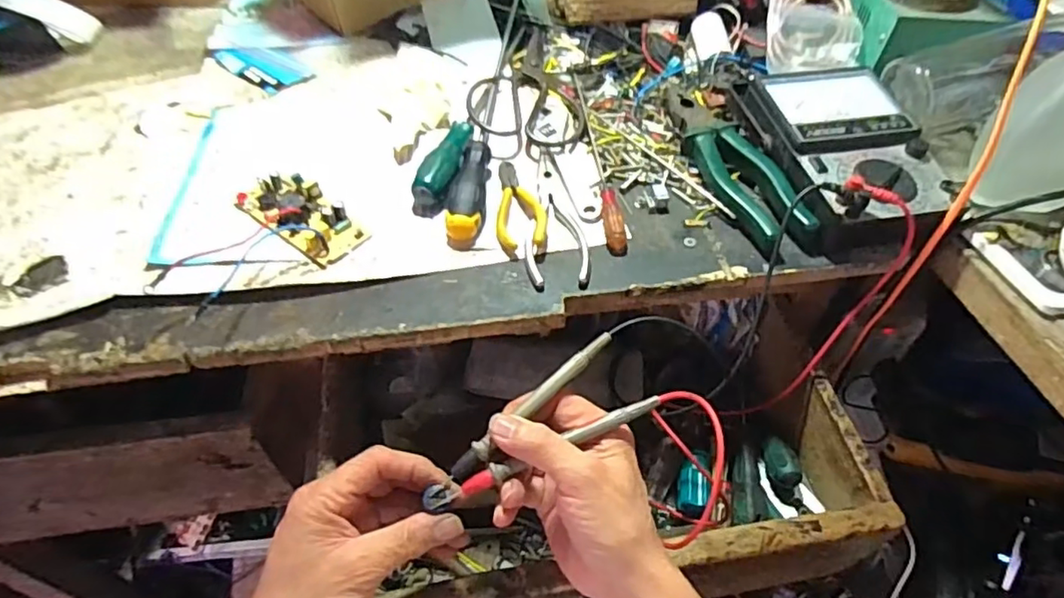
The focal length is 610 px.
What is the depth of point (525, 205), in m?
0.47
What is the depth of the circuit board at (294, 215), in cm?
45.9
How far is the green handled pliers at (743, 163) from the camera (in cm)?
50.2
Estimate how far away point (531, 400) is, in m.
0.37
